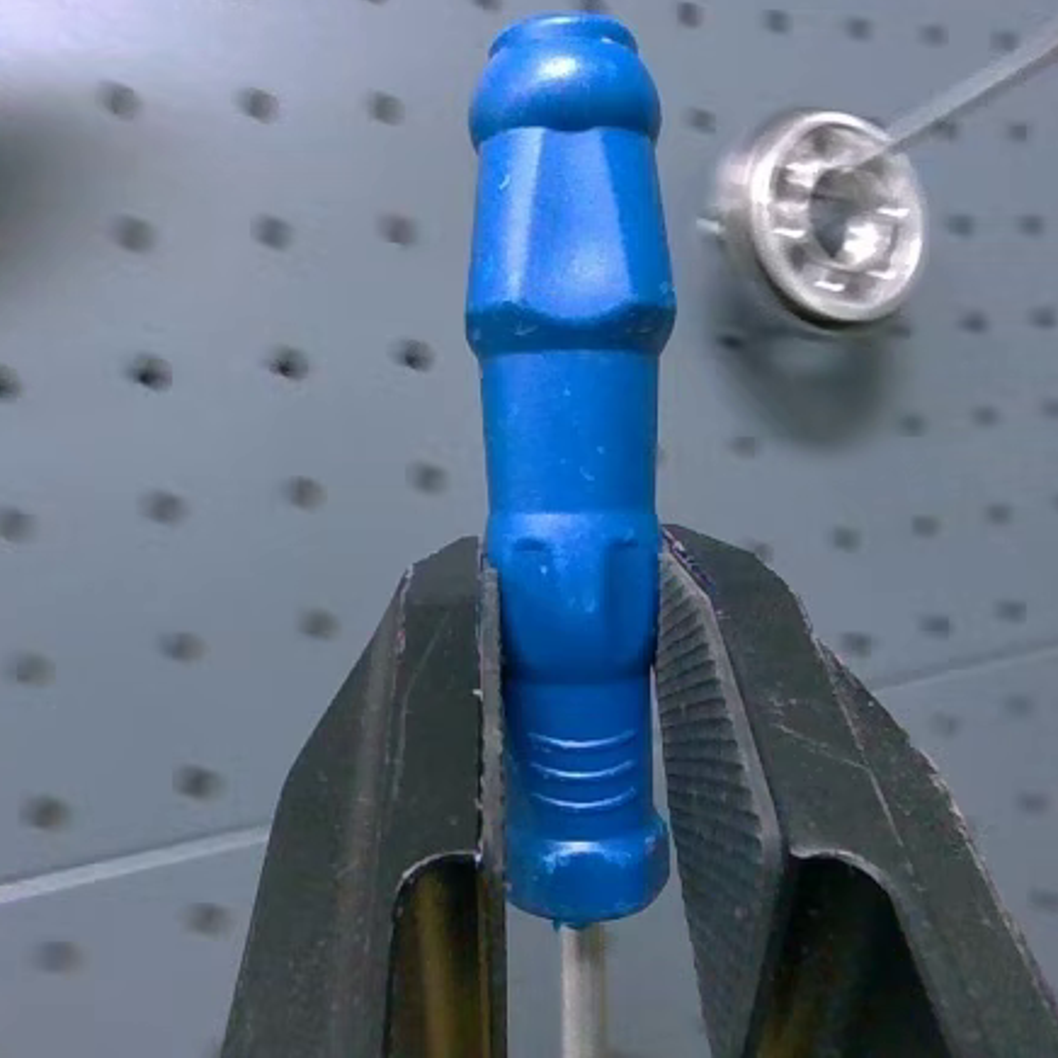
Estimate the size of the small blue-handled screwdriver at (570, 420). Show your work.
Physical size: about 9.2 cm
Endpoints: (570, 15), (570, 930)
Apparent size = 930 - 15 = 915 px
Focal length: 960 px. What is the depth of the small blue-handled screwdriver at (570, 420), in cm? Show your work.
Depth = focal length * physical size / apparent size = 960 * 9.2 / 915 = 9.7 cm
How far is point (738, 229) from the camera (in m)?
0.210
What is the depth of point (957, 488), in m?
0.255
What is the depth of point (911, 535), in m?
0.249
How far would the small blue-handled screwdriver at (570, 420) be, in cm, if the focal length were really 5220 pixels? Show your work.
Depth = focal length * physical size / apparent size = 5220 * 9.2 / 915 = 52.5 cm
